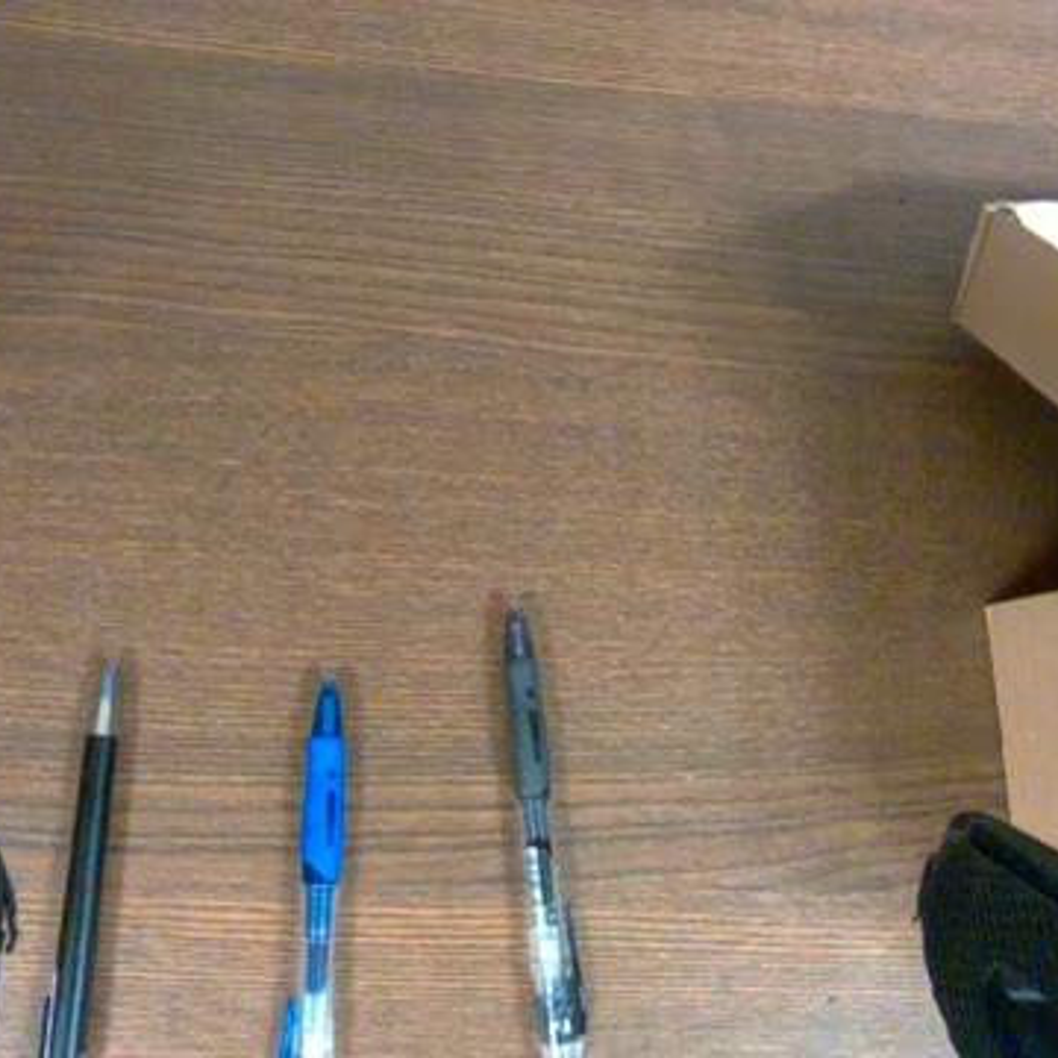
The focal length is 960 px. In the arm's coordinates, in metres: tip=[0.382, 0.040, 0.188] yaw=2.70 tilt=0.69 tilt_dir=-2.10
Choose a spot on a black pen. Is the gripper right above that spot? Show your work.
Black pen: pixel (69, 1003)
Going straight down, the gripper lands at: (428, 791)
Gap right in the image ≈ -0.098 m
Gap up in the image ≈ -0.057 m
Image right, in the arm's axes = (cos(yaw), sin(yaw)) = (cos(2.70), sin(2.70)) = (-0.904, 0.427)
Image up, in the arm's axes = (-sin(yaw), cos(yaw)) = (-0.427, -0.904)
Move = gap right × image right + gap up × image up = -0.098 × (-0.904, 0.427) + (-0.057) × (-0.427, -0.904) = (0.113, 0.010) m
Target = tip + move = (0.382, 0.040) + (0.113, 0.010) = (0.495, 0.050) m
Length of the move = √(0.113² + 0.010²) = 0.113 m
Lined up (within 0.02 m)? 0.113 ≥ 0.02, so no
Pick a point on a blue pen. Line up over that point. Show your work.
Blue pen: pixel (321, 821)
Going straight down, the gripper lands at: (428, 791)
Gap right in the image ≈ -0.031 m
Gap up in the image ≈ -0.008 m
Image right, in the arm's axes = (cos(yaw), sin(yaw)) = (cos(2.70), sin(2.70)) = (-0.904, 0.427)
Image up, in the arm's axes = (-sin(yaw), cos(yaw)) = (-0.427, -0.904)
Move = gap right × image right + gap up × image up = -0.031 × (-0.904, 0.427) + (-0.008) × (-0.427, -0.904) = (0.031, -0.006) m
Target = tip + move = (0.382, 0.040) + (0.031, -0.006) = (0.413, 0.034) m
Length of the move = √(0.031² + (-0.006)²) = 0.032 m
Lined up already (within 0.02 m)? 0.032 ≥ 0.02, so no
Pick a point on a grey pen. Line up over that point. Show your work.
Grey pen: pixel (551, 912)
Going straight down, the gripper lands at: (428, 791)
Gap right in the image ≈ 0.037 m
Gap up in the image ≈ -0.033 m
Image right, in the arm's axes = (cos(yaw), sin(yaw)) = (cos(2.70), sin(2.70)) = (-0.904, 0.427)
Image up, in the arm's axes = (-sin(yaw), cos(yaw)) = (-0.427, -0.904)
Move = gap right × image right + gap up × image up = 0.037 × (-0.904, 0.427) + (-0.033) × (-0.427, -0.904) = (-0.019, 0.046) m
Target = tip + move = (0.382, 0.040) + (-0.019, 0.046) = (0.363, 0.086) m
Length of the move = √((-0.019)² + 0.046²) = 0.050 m
Lined up already (within 0.02 m)? 0.050 ≥ 0.02, so no
